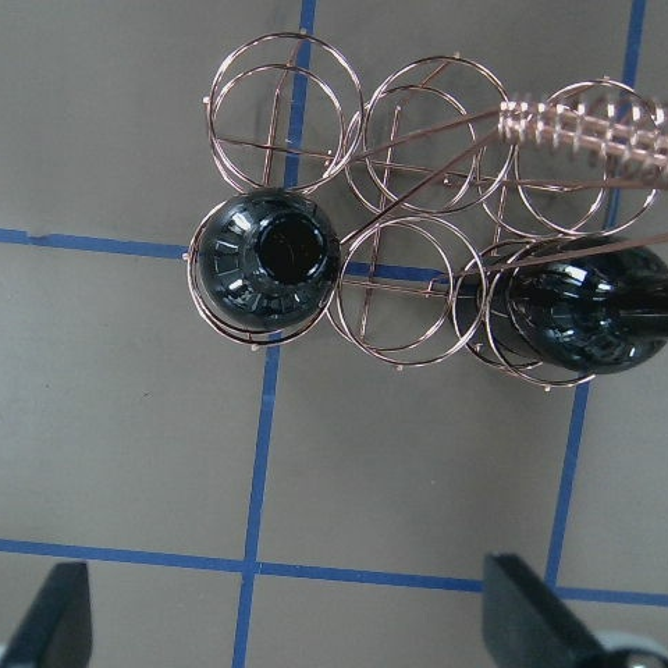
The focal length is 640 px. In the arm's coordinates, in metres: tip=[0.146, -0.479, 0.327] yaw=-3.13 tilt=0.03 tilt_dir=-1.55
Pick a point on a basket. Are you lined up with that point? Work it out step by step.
Basket: at (412, 279)
Going straight down, the gripper lands at: (251, 384)
Error right in the image ≈ 0.121 m
Error up in the image ≈ 0.078 m
Image right, in the arm's axes = (cos(yaw), sin(yaw)) = (cos(-3.13), sin(-3.13)) = (-1.000, -0.012)
Image up, in the arm's axes = (-sin(yaw), cos(yaw)) = (0.012, -1.000)
Move = error right × image right + error up × image up = 0.121 × (-1.000, -0.012) + 0.078 × (0.012, -1.000) = (-0.120, -0.079) m
New position = tip + move = (0.146, -0.479) + (-0.120, -0.079) = (0.026, -0.558) m
Distance to move = √((-0.120)² + (-0.079)²) = 0.144 m
Lined up (within 0.02 m)? 0.144 ≥ 0.02, so no
